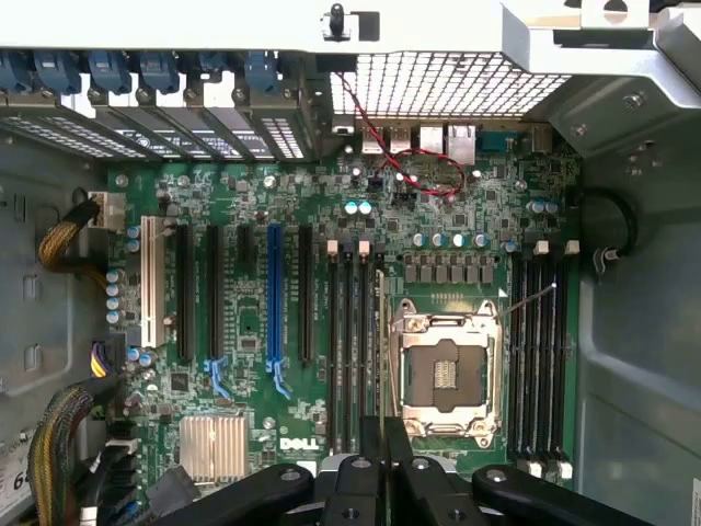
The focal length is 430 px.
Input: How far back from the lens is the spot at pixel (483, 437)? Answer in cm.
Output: 30 centimetres
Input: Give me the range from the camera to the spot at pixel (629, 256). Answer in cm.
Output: 25 centimetres
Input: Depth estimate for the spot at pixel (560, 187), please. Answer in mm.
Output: 295 millimetres
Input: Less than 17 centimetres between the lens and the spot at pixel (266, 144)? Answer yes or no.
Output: no
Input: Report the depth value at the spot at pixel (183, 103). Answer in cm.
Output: 19 centimetres
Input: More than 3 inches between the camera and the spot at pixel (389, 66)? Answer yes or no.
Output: yes
